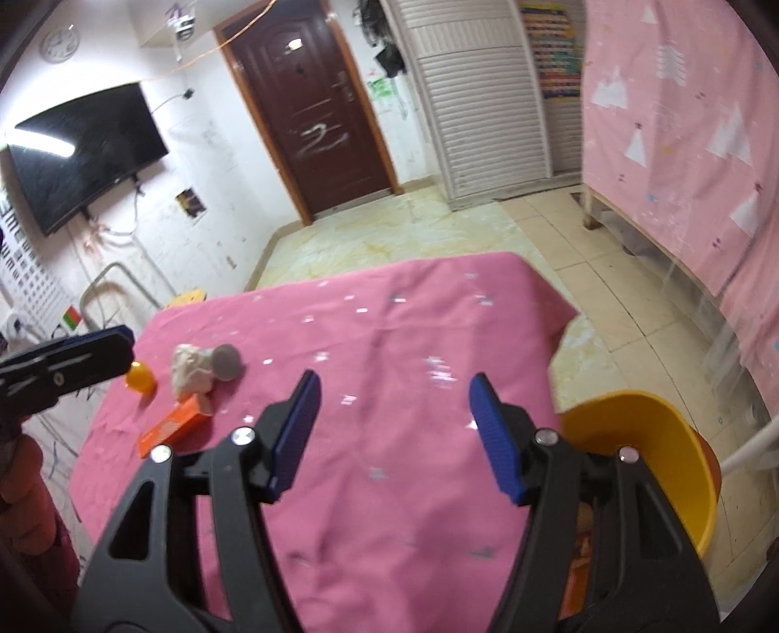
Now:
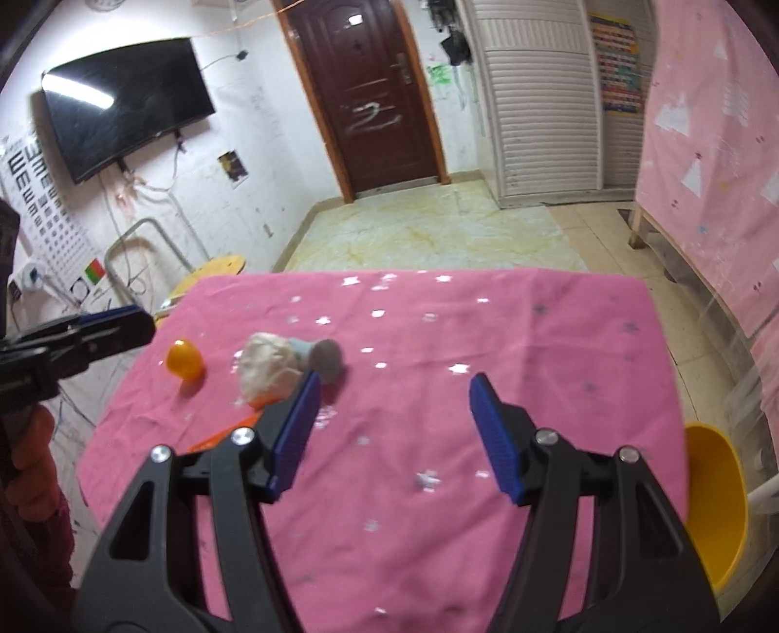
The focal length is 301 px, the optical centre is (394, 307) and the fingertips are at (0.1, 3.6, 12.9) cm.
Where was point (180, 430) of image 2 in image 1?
[137, 434]
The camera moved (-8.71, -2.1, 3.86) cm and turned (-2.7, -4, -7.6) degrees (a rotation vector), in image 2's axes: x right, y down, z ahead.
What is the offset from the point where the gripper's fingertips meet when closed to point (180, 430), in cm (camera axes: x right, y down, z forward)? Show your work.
Match in image 1: (137, 434)
Lens distortion: too large to triangulate
Depth by eye ≈ 20.5 cm
Right of the camera ≈ -19.5 cm
Down from the camera ≈ 11.2 cm
Offset = (right, down, depth) - fingertips = (-19.5, 11.2, 20.5) - (0.1, 3.6, 12.9) = (-19.6, 7.6, 7.6) cm
Is that point where the fingertips would close? no
